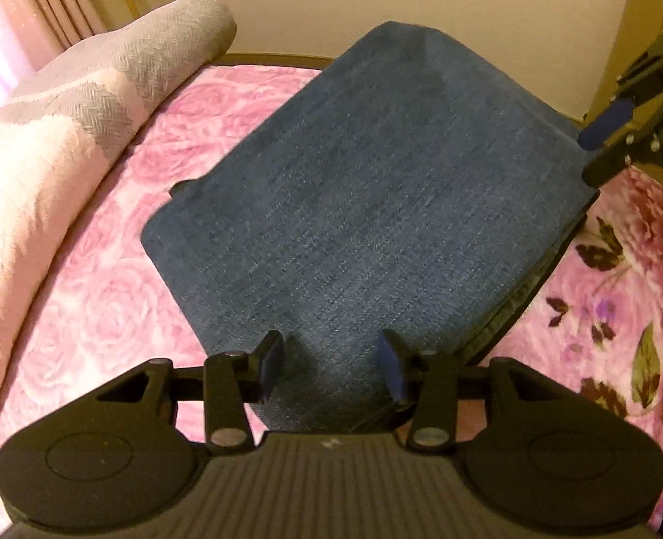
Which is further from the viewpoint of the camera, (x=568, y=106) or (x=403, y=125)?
(x=568, y=106)

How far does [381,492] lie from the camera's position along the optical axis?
0.159 ft

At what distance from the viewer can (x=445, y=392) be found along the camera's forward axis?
0.079 m

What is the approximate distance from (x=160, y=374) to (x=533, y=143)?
0.247 meters

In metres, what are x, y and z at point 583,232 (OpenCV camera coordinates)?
(0.258, -0.035, 0.284)

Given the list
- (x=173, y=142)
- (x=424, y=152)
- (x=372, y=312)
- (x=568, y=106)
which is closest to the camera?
(x=372, y=312)

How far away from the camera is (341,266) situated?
0.189 metres

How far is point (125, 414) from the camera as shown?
2.41 inches

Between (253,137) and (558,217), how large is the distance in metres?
0.213

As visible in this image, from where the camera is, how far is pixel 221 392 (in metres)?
0.080

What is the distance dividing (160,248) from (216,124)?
0.931 ft

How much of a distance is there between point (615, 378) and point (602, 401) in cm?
2.5

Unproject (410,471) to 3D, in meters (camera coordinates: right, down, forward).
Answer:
(0.014, 0.036, 0.053)

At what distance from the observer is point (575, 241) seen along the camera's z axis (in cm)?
28.2

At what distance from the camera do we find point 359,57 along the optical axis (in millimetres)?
254

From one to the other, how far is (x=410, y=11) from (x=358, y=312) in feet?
4.139

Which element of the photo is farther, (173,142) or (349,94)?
(173,142)

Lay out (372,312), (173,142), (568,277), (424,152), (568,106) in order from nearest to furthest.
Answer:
(372,312)
(424,152)
(568,277)
(173,142)
(568,106)

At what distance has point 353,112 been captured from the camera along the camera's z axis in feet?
0.769

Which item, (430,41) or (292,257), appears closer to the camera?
(292,257)

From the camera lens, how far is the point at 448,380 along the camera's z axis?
0.280 feet

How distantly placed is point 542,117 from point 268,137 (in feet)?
0.692

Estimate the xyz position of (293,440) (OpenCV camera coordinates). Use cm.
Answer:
(-0.8, 3.4, 6.3)
